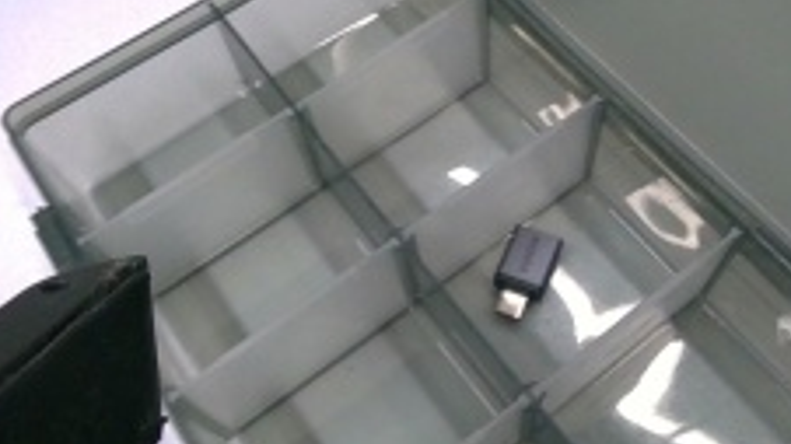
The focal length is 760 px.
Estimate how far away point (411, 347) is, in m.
0.210
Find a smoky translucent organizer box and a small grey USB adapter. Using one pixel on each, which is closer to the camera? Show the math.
Smoky translucent organizer box: pixel (638, 57), depth ≈ 23.7 cm
Small grey USB adapter: pixel (530, 253), depth ≈ 21.2 cm
Compare the depths: 21.2 < 23.7
Answer: small grey USB adapter
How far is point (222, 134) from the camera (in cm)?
24.5
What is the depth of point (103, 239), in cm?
18.8
